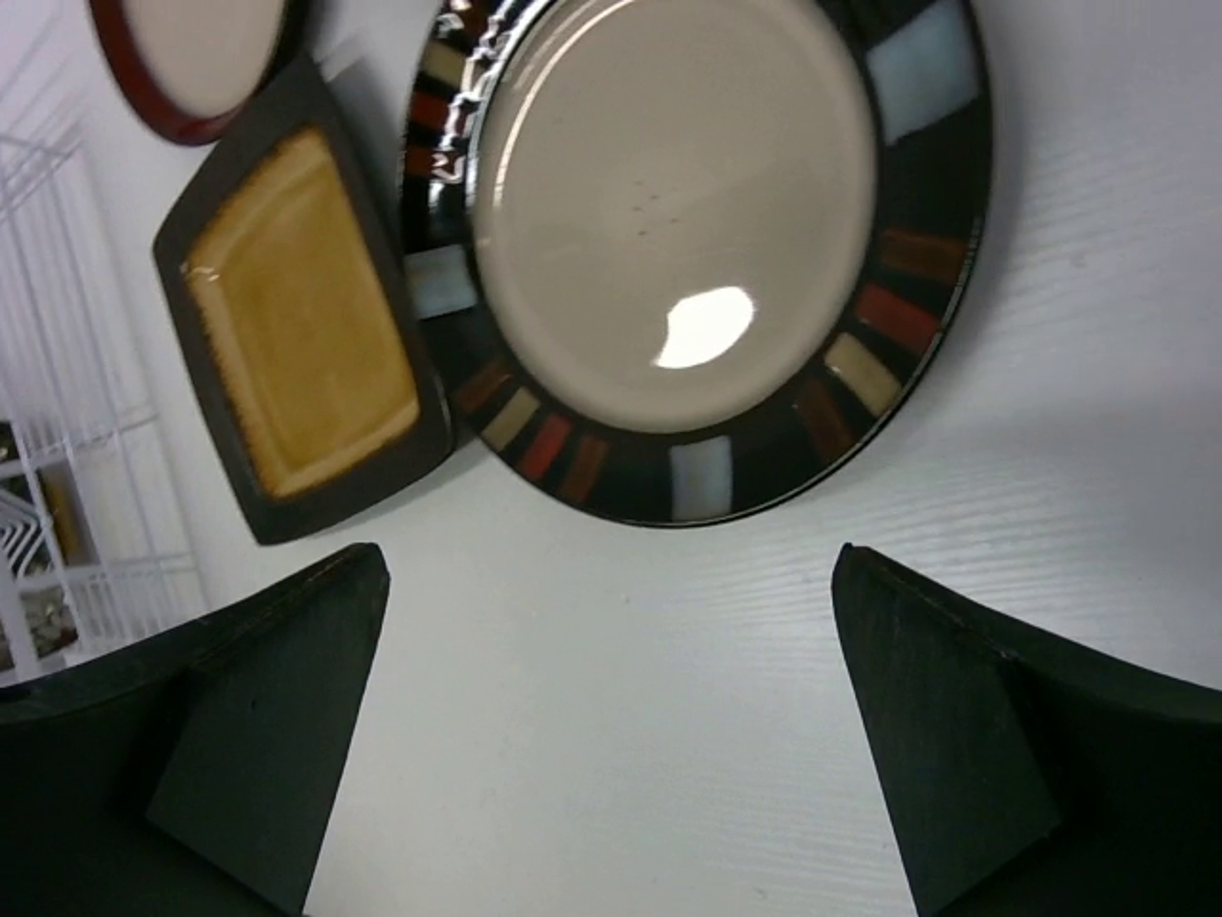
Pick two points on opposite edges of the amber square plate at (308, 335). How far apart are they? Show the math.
Physical size ≈ 20.1 cm
Edges: (236, 119), (358, 511)
Apparent size = √((358 - 236)² + (511 - 119)²) = 411 px
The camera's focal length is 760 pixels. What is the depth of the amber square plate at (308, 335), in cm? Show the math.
Depth = focal length · physical size / apparent size = 760 · 20.1 / 411 = 37.2 cm
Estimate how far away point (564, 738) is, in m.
0.349
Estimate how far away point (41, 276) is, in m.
0.581
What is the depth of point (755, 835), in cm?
29.7
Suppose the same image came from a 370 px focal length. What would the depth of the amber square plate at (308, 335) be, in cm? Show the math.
Depth = focal length · physical size / apparent size = 370 · 20.1 / 411 = 18.1 cm
